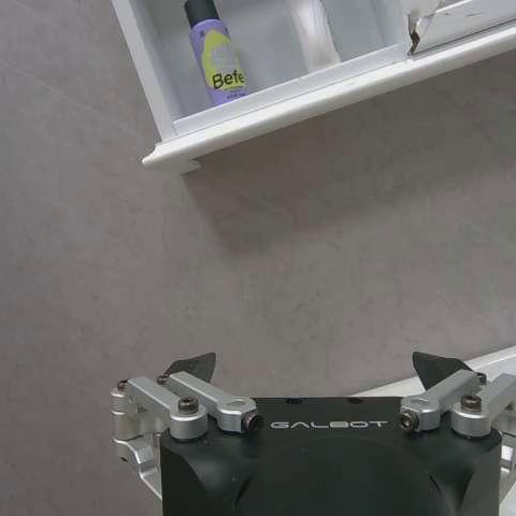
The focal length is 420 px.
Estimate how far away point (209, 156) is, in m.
0.40
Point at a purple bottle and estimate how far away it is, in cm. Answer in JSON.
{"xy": [213, 48], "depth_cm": 33.3}
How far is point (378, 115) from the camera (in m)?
0.40
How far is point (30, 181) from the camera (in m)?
0.40
